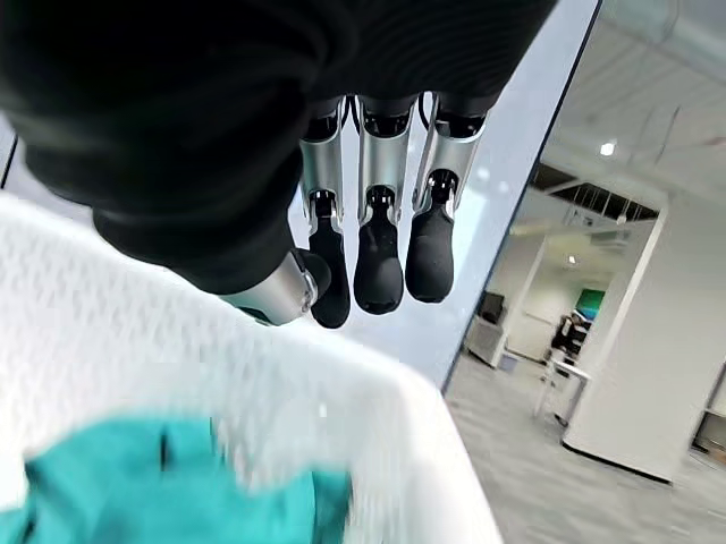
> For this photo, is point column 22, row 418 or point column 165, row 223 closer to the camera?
point column 165, row 223
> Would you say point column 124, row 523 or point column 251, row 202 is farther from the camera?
point column 124, row 523
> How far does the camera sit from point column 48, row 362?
258 mm
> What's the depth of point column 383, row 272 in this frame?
148 mm
